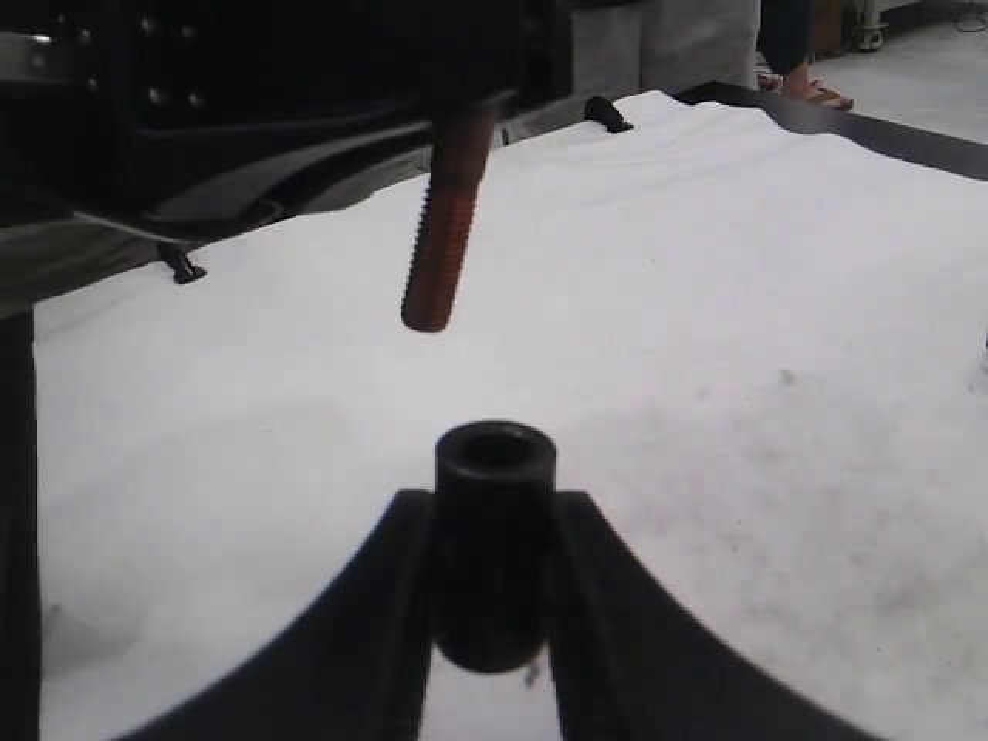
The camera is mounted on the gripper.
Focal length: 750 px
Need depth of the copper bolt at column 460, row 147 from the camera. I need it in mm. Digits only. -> 123
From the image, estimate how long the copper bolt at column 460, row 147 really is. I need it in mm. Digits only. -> 39
